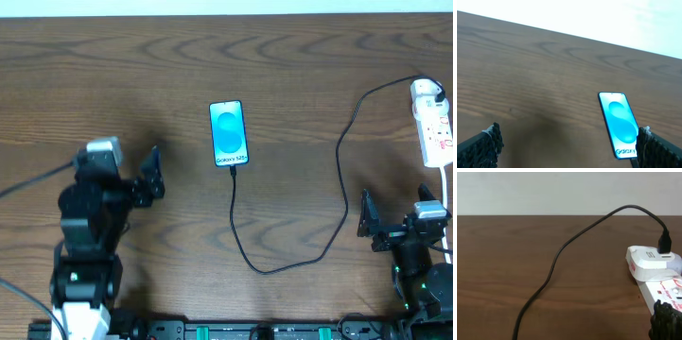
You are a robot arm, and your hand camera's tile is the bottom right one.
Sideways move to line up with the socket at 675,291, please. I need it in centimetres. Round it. Right by 19 cm.
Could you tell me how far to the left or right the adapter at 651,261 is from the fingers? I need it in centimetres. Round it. Right by 16 cm.
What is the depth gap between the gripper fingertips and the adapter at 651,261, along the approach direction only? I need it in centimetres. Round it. 21 cm.
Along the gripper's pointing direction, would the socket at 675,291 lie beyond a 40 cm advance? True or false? False.
